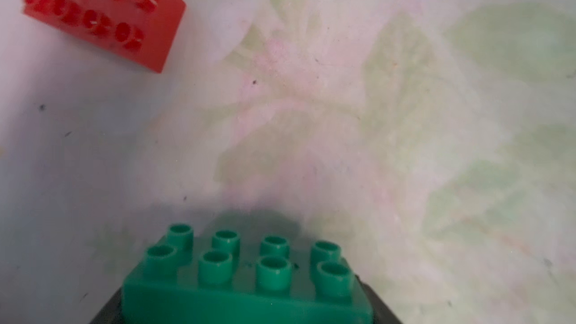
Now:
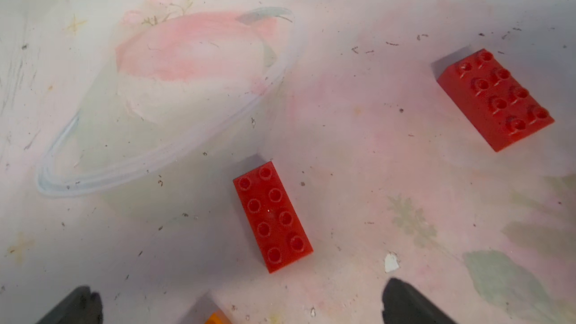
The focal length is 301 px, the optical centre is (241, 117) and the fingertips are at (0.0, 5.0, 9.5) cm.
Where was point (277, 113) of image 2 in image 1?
out of view
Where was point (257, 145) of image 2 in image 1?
out of view
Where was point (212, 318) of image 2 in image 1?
out of view
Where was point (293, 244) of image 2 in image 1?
out of view
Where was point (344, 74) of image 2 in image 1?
out of view
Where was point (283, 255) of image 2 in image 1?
out of view
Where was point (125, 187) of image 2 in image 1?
out of view
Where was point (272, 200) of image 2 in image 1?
out of view
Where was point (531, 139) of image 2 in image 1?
[187, 18]
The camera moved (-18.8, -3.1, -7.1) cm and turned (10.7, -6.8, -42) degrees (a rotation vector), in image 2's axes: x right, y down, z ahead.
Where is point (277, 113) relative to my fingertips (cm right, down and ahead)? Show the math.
Same point in image 1: out of view, so can't triangulate
Depth ≈ 25.1 cm
Right of the camera = (x − centre x) × depth ÷ focal length = (277 − 241) × 25.1 ÷ 301 = 3.0 cm
Down from the camera = (y − centre y) × depth ÷ focal length = (113 − 117) × 25.1 ÷ 301 = -0.3 cm
From the fingertips = (right, down, depth) − fingertips = (3.0, -0.3, 25.1) − (0.0, 5.0, 9.5) = (3.0, -5.3, 15.6) cm
Would the fingertips close on that exact spot? no
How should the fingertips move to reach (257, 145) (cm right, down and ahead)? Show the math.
Same point in image 1: out of view, so can't triangulate
Depth ≈ 24.3 cm
Right of the camera ≈ 1.3 cm
Down from the camera ≈ 2.1 cm
From the fingertips = (right, down, depth) − fingertips = (1.3, 2.1, 24.3) − (0.0, 5.0, 9.5) = (1.3, -2.9, 14.8) cm
Would the fingertips close on that exact spot? no
